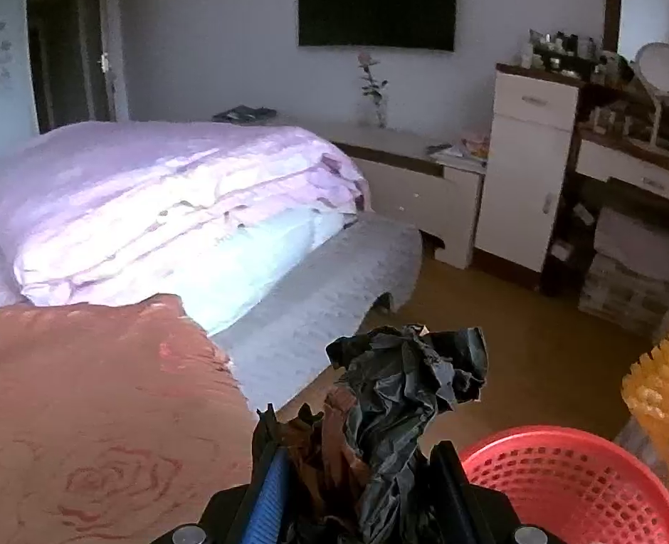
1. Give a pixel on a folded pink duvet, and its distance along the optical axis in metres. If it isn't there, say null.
[171, 201], 0.803m
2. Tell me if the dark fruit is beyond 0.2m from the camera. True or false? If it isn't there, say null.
null
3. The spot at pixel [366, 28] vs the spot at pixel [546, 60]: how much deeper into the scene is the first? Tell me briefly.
Estimated 0.593m.
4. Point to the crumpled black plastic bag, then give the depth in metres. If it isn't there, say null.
[385, 438], 0.092m
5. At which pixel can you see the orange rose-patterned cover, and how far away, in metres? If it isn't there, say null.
[1, 459], 0.215m
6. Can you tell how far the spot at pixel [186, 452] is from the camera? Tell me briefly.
Depth: 0.234m.
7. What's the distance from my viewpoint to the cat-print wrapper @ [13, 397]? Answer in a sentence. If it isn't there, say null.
null
